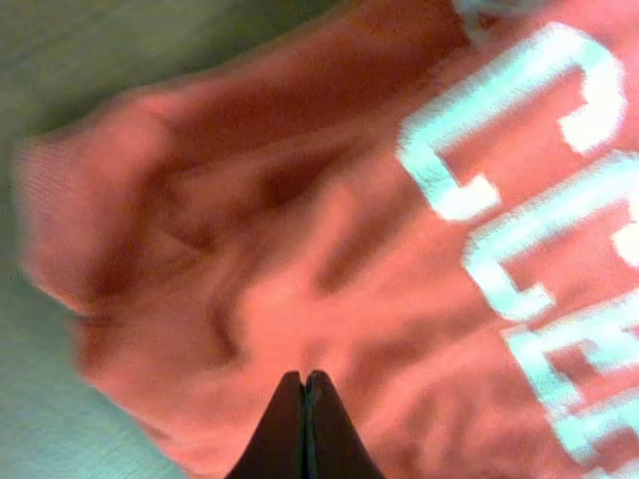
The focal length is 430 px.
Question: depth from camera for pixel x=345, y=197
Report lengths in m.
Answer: 0.126 metres

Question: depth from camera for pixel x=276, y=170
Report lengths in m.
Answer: 0.136 metres

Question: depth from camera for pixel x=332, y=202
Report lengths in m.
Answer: 0.127 metres

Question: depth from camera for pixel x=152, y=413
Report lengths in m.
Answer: 0.137 metres

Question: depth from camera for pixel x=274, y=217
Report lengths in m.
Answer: 0.135 metres

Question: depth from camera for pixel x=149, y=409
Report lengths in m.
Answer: 0.137 metres

